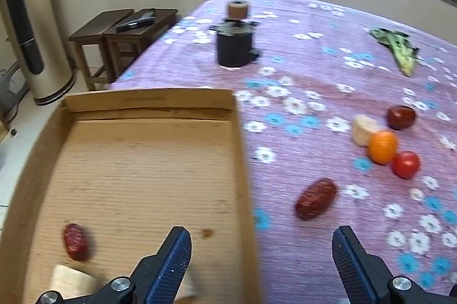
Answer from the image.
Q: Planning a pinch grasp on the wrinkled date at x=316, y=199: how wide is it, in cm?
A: Approximately 2.6 cm.
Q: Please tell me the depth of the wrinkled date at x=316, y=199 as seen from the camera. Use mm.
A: Approximately 221 mm.
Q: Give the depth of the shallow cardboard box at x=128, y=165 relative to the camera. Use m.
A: Approximately 0.236 m.
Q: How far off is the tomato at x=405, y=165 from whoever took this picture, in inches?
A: Approximately 10.0 in.
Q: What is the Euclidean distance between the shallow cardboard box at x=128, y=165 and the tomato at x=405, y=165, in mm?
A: Approximately 281 mm.
